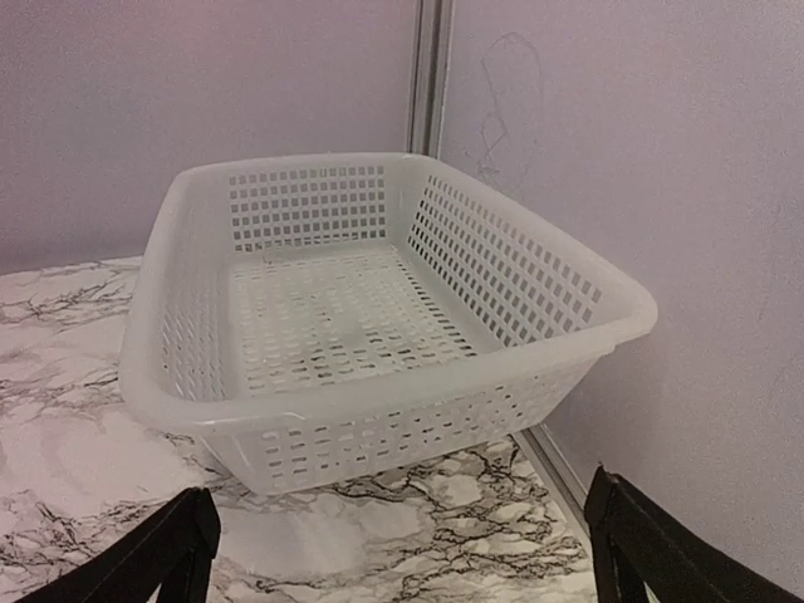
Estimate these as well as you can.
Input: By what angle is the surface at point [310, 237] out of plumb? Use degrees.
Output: 12
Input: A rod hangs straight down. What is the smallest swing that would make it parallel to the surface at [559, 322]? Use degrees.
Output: 16
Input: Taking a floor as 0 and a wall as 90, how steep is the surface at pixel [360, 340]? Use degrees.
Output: 1
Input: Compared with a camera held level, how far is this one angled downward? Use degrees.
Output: 32
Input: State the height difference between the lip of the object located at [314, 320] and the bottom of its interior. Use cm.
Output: 11
